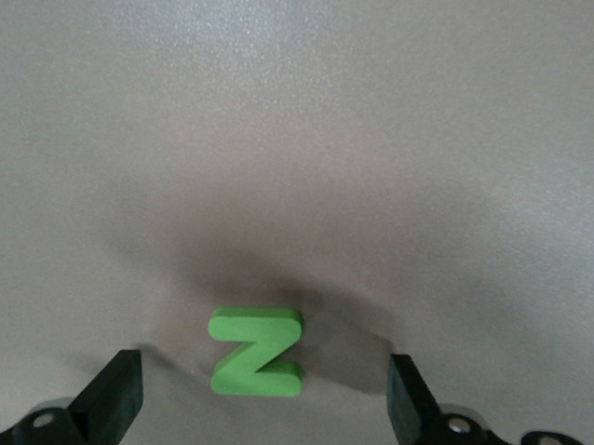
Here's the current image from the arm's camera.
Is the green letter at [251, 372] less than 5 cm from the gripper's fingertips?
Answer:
yes
